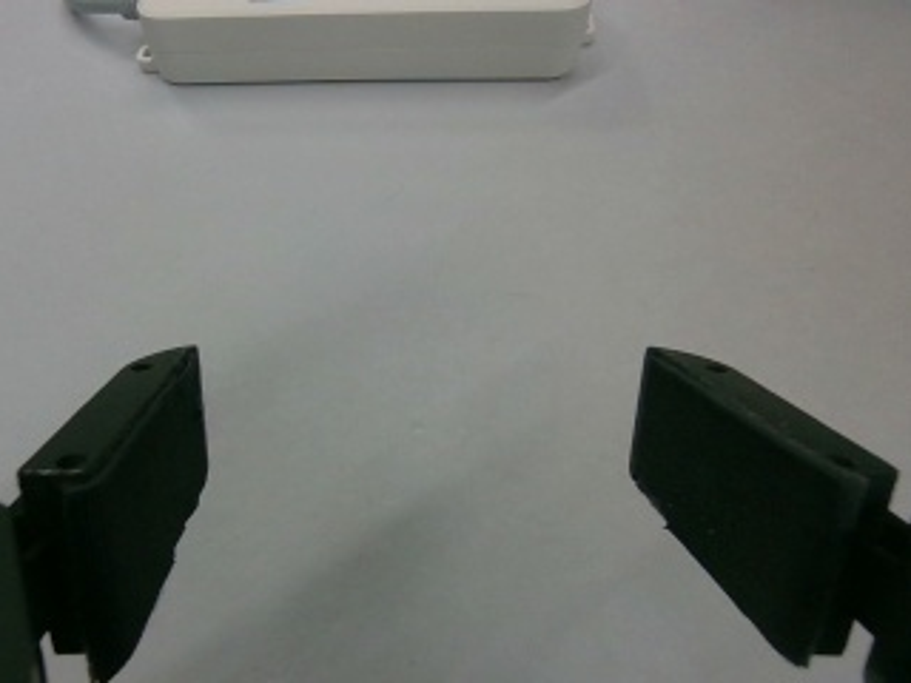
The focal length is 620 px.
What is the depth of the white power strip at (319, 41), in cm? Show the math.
True size ≈ 16.4 cm
Edge pixels: (146, 41), (587, 41)
Size in the image = 587 - 146 = 441 px
Depth = focal length · true size / size in the image = 620 · 16.4 / 441 = 23.1 cm
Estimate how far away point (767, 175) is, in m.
0.207
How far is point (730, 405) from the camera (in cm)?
7.7
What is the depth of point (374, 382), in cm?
17.0
